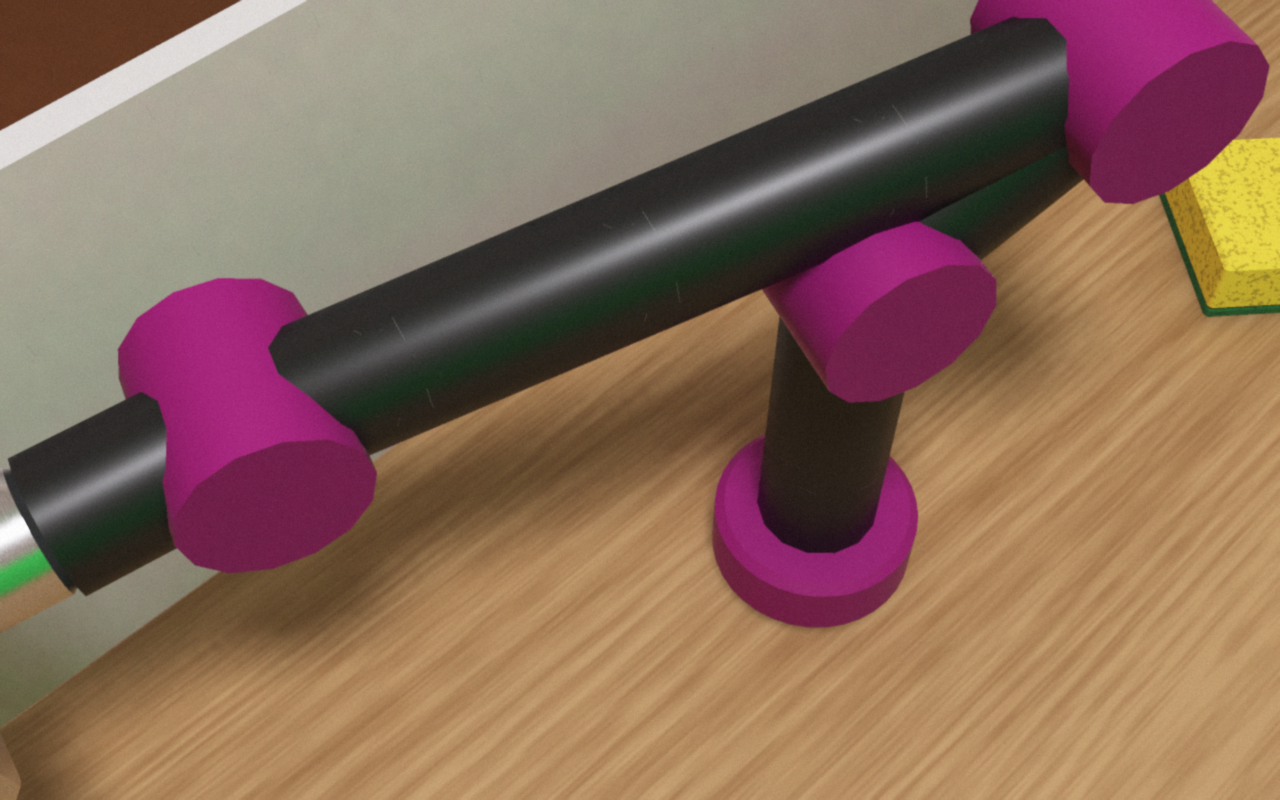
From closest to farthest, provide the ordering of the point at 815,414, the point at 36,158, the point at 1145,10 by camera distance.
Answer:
the point at 1145,10
the point at 815,414
the point at 36,158

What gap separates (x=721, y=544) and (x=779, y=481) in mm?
54

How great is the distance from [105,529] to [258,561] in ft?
0.17

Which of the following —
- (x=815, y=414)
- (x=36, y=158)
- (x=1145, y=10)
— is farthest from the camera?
(x=36, y=158)

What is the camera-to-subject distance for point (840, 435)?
599mm

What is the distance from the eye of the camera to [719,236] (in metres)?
0.51

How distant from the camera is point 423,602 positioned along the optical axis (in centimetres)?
69.4

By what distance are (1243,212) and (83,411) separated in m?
0.58

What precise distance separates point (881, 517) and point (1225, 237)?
0.24 m

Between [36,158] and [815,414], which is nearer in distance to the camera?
[815,414]

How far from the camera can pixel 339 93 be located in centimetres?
76.6

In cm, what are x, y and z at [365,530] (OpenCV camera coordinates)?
(-12.4, 5.9, 71.5)

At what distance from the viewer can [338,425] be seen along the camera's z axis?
50.5 cm

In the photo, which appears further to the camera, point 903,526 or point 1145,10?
point 903,526

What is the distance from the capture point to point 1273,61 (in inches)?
35.61

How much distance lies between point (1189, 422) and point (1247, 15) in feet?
1.01

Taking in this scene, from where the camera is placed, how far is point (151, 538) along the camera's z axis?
504 millimetres

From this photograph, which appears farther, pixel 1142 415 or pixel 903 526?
pixel 1142 415

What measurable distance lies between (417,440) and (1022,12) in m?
0.35

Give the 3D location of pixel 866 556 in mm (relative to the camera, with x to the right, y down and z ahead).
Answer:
(96, 66, 668)

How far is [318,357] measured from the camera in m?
0.51

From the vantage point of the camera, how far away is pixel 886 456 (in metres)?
0.63

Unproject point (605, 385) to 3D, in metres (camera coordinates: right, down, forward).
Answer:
(-0.017, -0.007, 0.765)
